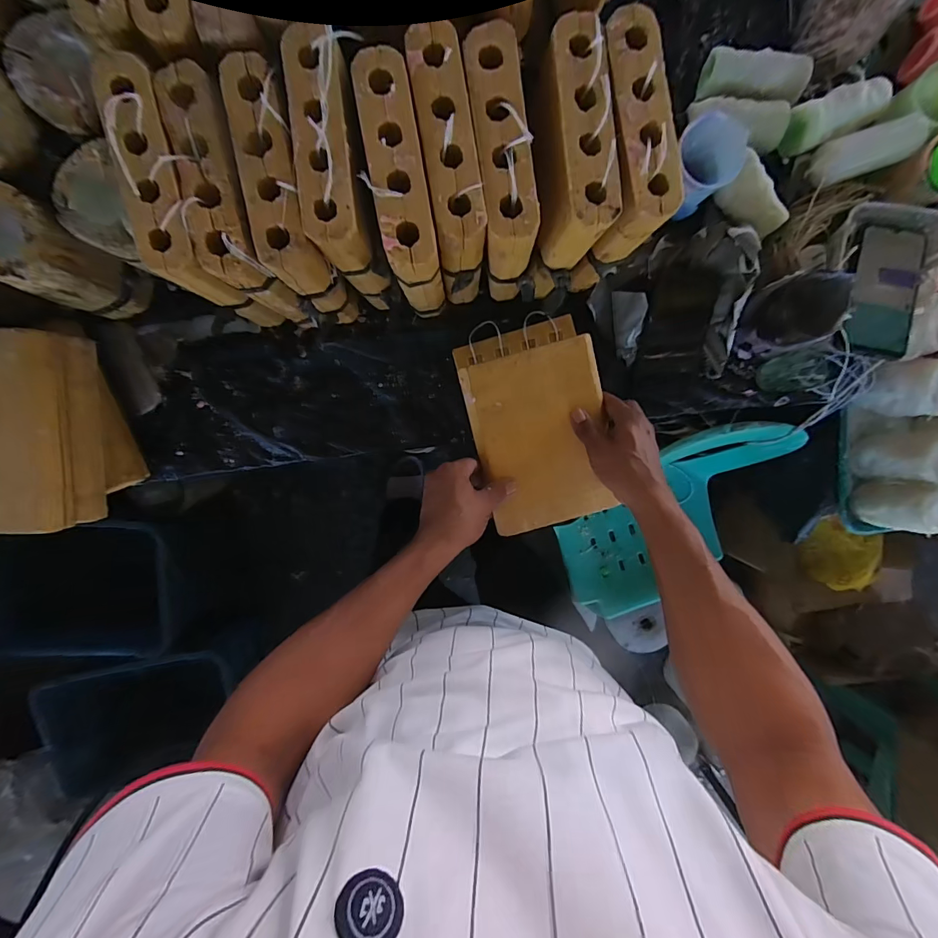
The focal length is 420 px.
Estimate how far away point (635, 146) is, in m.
0.361
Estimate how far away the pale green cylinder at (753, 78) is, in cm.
50.1
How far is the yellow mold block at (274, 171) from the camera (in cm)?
36.9
